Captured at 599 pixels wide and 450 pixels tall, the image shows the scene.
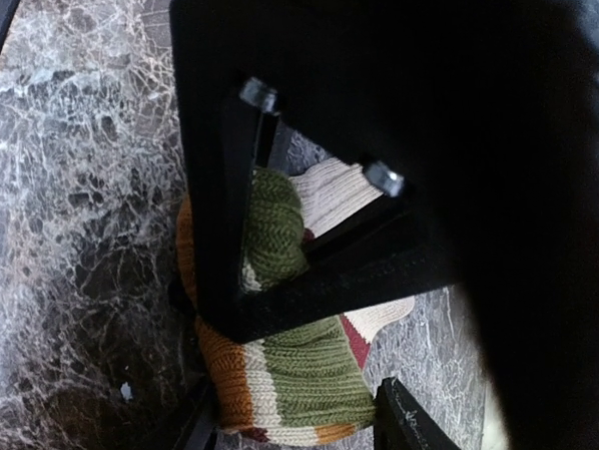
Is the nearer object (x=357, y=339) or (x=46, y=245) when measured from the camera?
(x=46, y=245)

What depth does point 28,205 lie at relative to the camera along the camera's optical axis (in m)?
0.07

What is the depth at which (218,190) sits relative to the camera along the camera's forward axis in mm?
62

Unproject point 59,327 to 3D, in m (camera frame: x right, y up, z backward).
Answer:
(-0.062, -0.026, -0.071)

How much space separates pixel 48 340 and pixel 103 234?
33 millimetres

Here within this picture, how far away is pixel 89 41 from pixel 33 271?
7.0 cm

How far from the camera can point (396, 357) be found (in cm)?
16.2

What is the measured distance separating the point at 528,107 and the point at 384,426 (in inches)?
3.38

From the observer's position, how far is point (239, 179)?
0.06 meters

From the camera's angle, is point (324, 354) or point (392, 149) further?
point (324, 354)

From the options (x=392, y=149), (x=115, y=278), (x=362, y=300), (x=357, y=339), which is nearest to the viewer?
(x=392, y=149)

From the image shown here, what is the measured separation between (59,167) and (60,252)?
0.89 inches

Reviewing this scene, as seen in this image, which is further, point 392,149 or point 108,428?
point 108,428

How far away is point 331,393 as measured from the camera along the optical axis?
0.08 meters

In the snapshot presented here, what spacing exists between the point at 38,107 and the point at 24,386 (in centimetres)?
7.5

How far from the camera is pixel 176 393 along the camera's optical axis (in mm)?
90

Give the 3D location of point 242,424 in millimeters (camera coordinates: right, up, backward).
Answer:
(-14, -48, -73)

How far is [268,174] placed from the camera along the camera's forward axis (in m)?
0.08

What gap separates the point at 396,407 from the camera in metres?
0.07

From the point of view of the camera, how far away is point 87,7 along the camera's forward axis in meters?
0.08

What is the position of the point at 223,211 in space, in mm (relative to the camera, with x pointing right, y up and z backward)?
(-15, 3, -66)

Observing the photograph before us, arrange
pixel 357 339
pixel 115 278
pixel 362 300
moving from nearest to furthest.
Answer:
1. pixel 362 300
2. pixel 115 278
3. pixel 357 339
